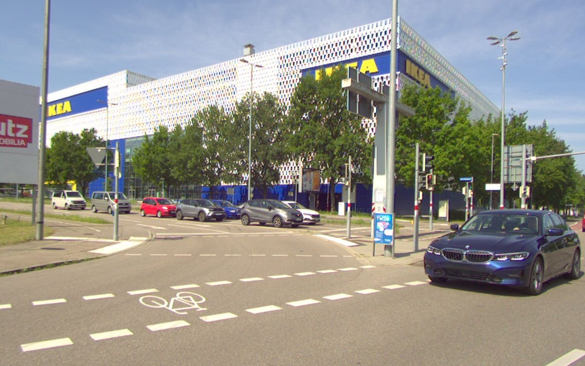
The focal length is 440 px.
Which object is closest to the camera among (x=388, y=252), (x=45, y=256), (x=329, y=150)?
(x=45, y=256)

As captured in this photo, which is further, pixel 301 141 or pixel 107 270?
pixel 301 141

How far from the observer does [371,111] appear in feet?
63.4

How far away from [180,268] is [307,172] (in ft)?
141

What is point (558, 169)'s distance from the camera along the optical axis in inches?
2544

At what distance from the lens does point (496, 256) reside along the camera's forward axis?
7.59 m

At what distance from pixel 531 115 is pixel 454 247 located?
178 feet

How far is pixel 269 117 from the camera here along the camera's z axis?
6347 cm

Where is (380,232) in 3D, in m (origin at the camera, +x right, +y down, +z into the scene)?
(2.57, 1.42, 13.15)

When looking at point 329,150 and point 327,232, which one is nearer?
point 327,232

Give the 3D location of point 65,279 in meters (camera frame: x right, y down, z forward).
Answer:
(-4.28, 1.74, 7.80)

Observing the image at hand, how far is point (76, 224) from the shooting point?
799 inches

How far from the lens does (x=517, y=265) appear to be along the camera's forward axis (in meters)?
7.47

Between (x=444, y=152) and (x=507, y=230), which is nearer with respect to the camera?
(x=507, y=230)

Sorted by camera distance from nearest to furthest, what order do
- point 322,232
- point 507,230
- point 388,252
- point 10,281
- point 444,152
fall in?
point 10,281
point 507,230
point 388,252
point 322,232
point 444,152

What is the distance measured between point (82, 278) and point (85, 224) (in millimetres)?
14163

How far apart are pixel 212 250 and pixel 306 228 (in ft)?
38.6

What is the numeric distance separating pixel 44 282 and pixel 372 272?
6684 millimetres

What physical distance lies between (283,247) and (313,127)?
140ft

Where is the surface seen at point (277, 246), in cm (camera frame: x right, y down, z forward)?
(-53, 208, 1486)

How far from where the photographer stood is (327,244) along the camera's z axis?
15966 mm

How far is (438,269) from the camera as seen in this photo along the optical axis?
328 inches

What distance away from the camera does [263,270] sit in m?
9.51
